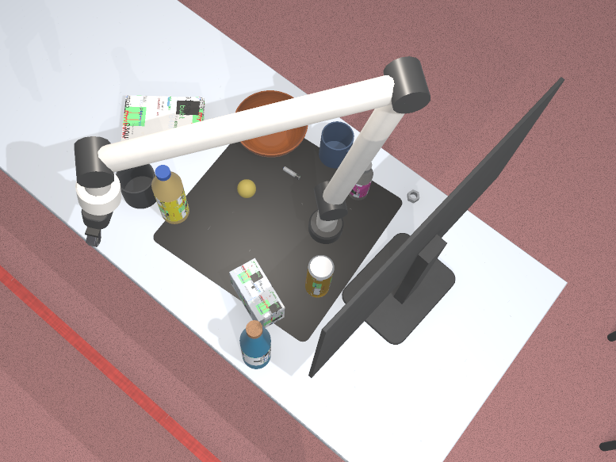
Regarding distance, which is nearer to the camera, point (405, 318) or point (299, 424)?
point (405, 318)

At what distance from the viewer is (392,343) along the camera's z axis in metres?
1.460

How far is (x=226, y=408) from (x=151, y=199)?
98.8 cm

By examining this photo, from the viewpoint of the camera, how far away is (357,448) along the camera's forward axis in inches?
54.45

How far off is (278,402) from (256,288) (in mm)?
240

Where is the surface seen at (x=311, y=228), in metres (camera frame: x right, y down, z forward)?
(0.007, -0.005, 1.519)

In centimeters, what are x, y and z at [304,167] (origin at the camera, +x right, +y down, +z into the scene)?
(-0.7, -14.9, 161.2)

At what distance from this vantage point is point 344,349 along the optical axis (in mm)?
1457

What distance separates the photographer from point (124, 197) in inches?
60.39

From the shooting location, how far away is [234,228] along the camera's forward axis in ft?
5.071

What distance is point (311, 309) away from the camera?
1.485 metres

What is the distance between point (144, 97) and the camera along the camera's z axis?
162.6 centimetres

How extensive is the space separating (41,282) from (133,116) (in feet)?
3.431

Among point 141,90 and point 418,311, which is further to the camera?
point 141,90

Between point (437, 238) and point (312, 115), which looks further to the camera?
point (437, 238)

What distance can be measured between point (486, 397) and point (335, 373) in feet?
1.045

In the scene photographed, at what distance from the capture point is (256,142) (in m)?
1.625
